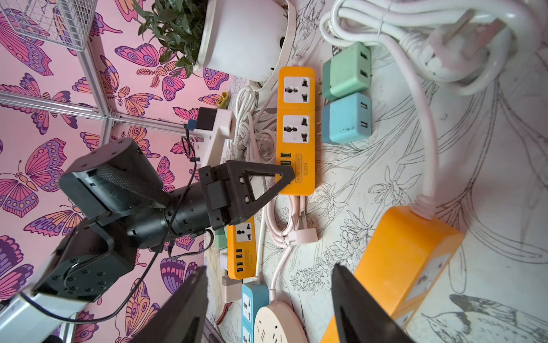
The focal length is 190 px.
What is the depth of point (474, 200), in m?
0.129
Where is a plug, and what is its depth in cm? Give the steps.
Pixel: (347, 122)
Edges: (322, 119), (371, 117)
Apparent size = sqrt((371 - 322)**2 + (119 - 117)**2) = 49 px
True size ~ 5.0 cm
Distance from the camera = focal length * true size / apparent size = 190 * 5.0 / 49 = 19.4 cm
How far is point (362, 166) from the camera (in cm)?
20.2
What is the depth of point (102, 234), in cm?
19.6
